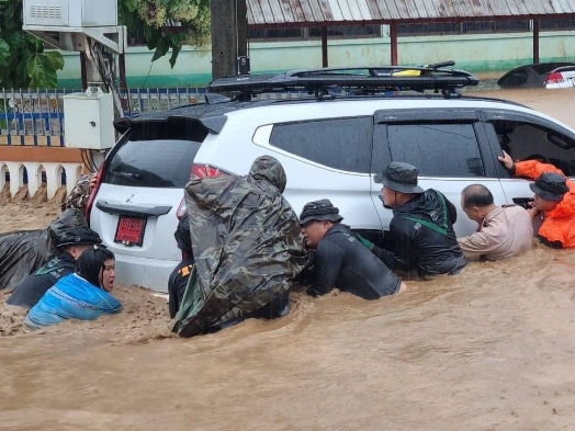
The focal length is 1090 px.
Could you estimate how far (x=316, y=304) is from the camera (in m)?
6.67

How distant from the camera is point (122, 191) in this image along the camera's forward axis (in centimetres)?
685

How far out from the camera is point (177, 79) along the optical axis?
88.3 feet

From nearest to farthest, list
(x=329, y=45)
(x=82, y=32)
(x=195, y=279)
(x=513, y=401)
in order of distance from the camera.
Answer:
1. (x=513, y=401)
2. (x=195, y=279)
3. (x=82, y=32)
4. (x=329, y=45)

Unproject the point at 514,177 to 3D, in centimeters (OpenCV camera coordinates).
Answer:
(160, -27, 764)

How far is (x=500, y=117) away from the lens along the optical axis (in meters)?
7.61

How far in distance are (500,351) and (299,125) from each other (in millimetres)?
1953

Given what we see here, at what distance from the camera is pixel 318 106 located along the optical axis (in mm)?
7011

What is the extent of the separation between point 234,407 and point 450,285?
229 centimetres

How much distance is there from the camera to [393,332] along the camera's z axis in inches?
247

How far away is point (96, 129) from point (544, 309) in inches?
225

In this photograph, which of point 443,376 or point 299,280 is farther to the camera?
point 299,280

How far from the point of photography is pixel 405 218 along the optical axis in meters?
6.91

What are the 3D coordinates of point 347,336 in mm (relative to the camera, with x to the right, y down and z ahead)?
(342, 688, 6242)

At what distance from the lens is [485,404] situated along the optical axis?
5.09 metres

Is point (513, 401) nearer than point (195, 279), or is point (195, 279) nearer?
point (513, 401)

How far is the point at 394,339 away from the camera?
617 centimetres

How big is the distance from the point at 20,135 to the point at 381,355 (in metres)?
7.49

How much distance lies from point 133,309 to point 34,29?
4986 mm

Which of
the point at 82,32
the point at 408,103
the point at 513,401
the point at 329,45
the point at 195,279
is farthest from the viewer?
the point at 329,45

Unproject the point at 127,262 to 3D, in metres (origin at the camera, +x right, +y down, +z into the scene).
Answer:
(-0.98, 0.29, 6.72)

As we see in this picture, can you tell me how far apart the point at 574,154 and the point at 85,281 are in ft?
12.0

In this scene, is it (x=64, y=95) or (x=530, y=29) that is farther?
(x=530, y=29)
